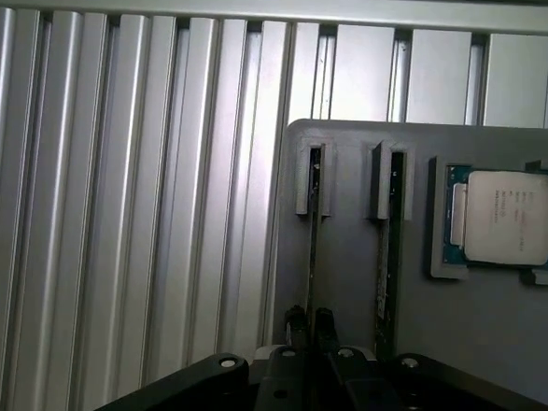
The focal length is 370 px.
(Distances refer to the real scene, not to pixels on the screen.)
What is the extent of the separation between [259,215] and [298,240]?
2.5 cm

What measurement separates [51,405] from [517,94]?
30.0 cm

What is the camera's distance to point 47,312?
8.00 inches

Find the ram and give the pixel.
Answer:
[312, 239]

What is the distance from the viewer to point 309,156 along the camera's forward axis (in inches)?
6.92

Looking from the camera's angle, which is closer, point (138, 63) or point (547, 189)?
point (547, 189)

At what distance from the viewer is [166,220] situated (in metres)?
0.20

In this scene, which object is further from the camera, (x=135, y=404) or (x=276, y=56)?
(x=276, y=56)

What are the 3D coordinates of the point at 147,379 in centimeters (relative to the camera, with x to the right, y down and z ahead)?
(-6.9, 9.5, 19.7)

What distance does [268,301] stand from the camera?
0.636ft

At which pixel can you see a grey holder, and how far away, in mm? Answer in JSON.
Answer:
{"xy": [349, 285], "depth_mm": 185}

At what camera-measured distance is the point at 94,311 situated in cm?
20.1

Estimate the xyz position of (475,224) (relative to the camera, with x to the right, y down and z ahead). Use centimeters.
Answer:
(9.4, 0.9, 16.9)

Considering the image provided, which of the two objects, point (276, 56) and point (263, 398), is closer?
point (263, 398)

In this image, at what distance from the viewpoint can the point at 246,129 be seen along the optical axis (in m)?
0.20

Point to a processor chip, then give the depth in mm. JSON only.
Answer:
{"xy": [505, 218], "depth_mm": 167}

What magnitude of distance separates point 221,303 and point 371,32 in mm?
165

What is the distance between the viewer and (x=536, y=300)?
17.7 centimetres

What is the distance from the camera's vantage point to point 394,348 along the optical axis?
0.16m

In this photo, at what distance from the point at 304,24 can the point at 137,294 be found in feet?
0.56
